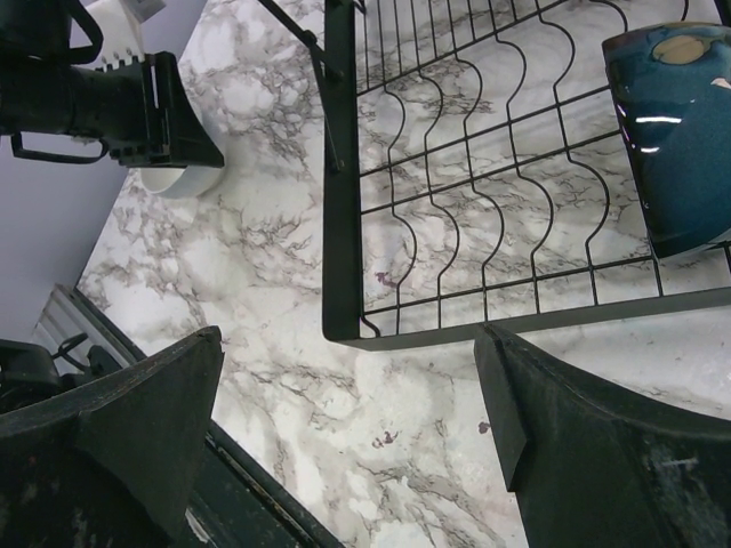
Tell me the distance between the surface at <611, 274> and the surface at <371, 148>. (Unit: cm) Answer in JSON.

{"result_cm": 24.8}

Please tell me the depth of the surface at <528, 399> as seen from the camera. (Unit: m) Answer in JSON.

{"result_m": 0.104}

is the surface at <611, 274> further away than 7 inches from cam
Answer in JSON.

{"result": true}

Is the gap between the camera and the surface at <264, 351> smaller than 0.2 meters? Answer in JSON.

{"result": false}

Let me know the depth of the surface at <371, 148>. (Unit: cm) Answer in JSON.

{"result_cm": 44.1}

